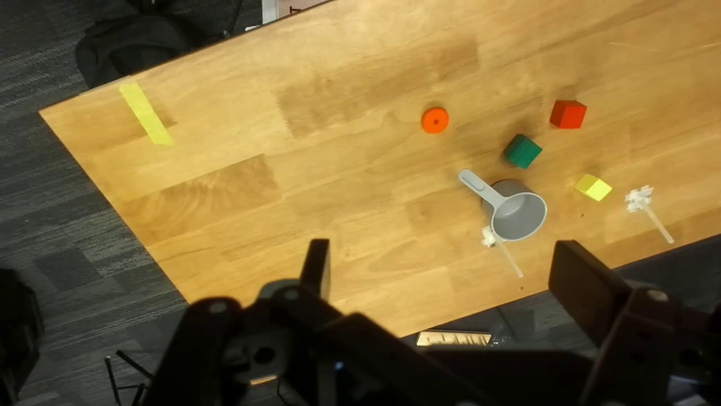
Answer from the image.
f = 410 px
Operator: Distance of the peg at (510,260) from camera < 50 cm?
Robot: nope
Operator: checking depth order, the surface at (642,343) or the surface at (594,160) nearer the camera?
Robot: the surface at (642,343)
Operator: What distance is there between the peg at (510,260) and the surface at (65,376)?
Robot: 212.9 cm
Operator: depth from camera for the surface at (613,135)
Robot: 63.0 cm
